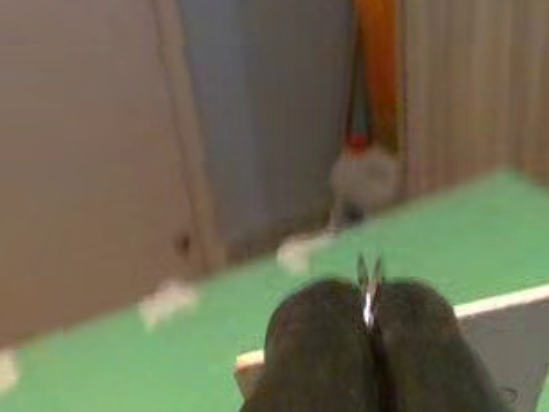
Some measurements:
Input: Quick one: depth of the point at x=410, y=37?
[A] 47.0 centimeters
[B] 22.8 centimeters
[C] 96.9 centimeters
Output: [C] 96.9 centimeters
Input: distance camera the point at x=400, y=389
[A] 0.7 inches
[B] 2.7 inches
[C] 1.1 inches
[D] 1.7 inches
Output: [B] 2.7 inches
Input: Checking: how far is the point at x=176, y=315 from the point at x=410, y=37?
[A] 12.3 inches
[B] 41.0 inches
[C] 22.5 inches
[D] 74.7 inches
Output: [C] 22.5 inches
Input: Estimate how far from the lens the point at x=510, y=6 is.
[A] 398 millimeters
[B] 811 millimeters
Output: [B] 811 millimeters
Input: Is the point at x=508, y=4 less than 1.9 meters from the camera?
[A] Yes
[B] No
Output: [A] Yes
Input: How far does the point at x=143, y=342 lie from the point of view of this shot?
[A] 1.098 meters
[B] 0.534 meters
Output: [B] 0.534 meters
